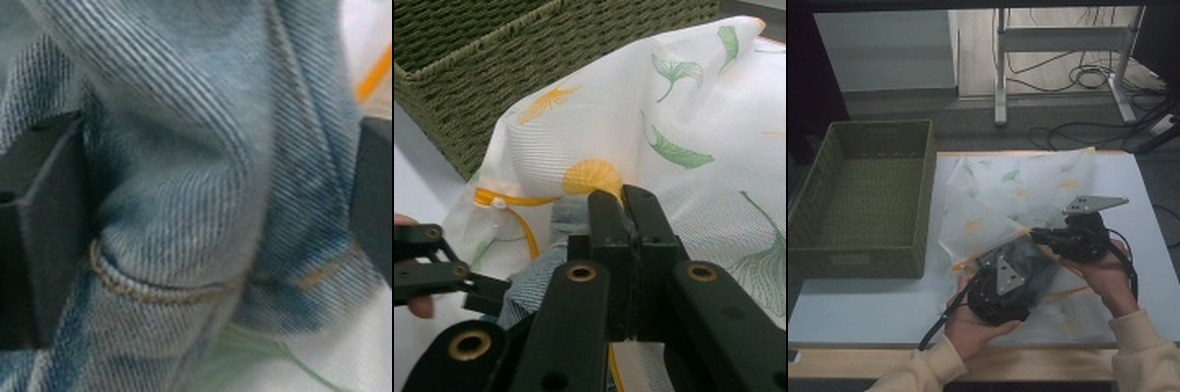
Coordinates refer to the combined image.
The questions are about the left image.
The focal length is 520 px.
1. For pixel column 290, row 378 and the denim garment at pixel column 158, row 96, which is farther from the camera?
The more distant is pixel column 290, row 378.
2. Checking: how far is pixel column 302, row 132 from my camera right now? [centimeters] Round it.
10 cm or so.
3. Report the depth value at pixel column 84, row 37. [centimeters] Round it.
Roughly 8 cm from the viewpoint.
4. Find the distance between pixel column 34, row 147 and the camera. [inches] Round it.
About 4 in from the camera.
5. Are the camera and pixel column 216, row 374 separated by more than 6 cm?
Yes
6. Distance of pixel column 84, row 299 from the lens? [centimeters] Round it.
Maybe 10 cm.
